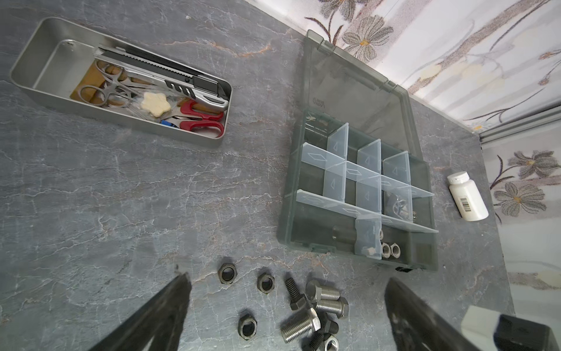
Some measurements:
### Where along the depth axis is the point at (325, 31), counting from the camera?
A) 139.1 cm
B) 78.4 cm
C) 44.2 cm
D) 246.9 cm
C)

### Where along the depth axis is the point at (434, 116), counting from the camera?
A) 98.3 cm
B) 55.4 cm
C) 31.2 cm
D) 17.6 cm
B)

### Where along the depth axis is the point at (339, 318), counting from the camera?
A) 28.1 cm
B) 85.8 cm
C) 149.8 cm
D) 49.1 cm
A)

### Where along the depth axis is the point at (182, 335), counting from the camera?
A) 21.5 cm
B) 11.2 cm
A)

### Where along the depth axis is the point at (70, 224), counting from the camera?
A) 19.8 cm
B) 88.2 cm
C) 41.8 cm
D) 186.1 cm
A)

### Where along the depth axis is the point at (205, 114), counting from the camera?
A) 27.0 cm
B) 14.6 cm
A)

